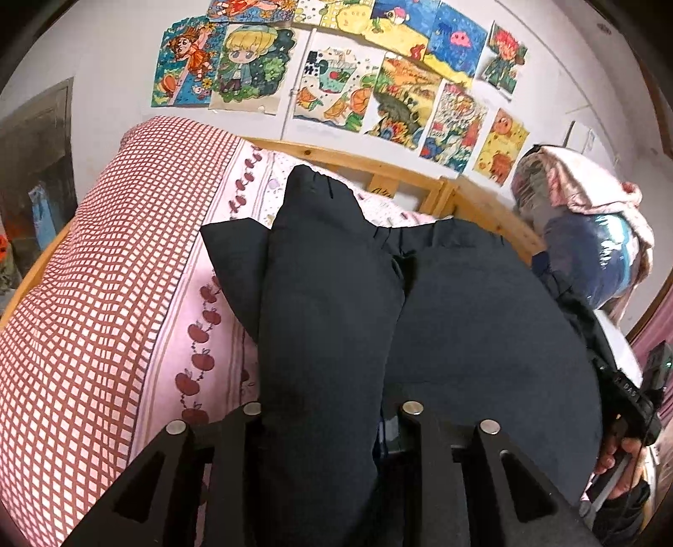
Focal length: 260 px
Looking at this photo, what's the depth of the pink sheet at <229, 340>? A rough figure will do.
Roughly 0.20 metres from the viewpoint.
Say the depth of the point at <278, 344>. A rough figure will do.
Depth: 0.09 metres.
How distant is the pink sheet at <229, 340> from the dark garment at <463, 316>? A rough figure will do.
roughly 0.18 metres
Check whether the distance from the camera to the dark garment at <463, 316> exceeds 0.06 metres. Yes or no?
Yes
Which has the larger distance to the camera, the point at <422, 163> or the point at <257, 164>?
It would be the point at <422, 163>.
